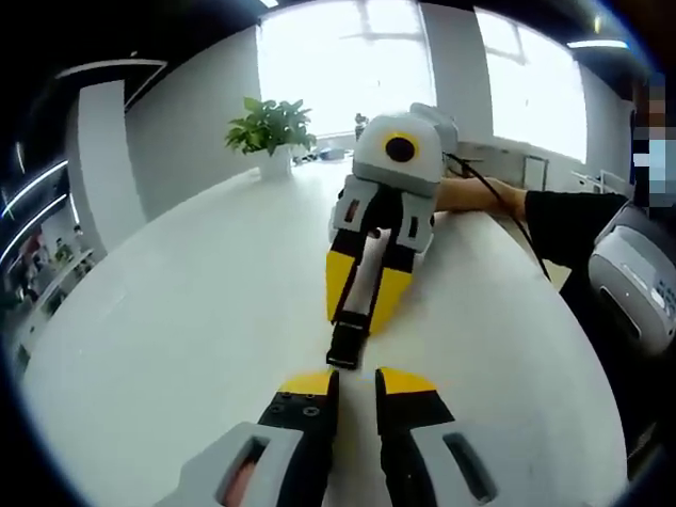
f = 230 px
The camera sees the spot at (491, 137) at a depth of 175 cm.
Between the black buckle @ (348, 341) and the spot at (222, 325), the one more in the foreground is the black buckle @ (348, 341).
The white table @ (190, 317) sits 18 cm from the camera.
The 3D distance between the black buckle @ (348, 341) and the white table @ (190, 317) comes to 16 cm.
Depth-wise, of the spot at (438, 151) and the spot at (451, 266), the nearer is the spot at (438, 151).
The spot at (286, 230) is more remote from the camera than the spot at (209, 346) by 18 cm.
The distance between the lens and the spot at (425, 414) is 6 cm.
